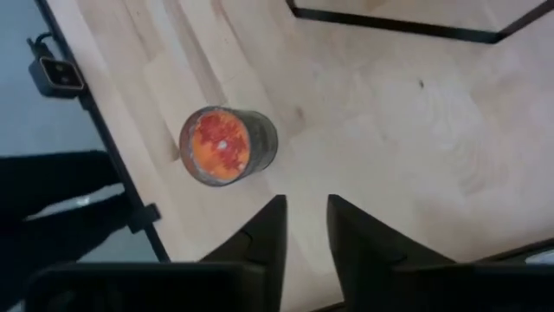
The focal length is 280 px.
Does the end effector need a leftward or rightward shift to align with the orange jar candle at 228,143?
left
how far forward must the claw go to be level with the orange jar candle at 228,143
Report lengths in cm. Digits only.
15.7
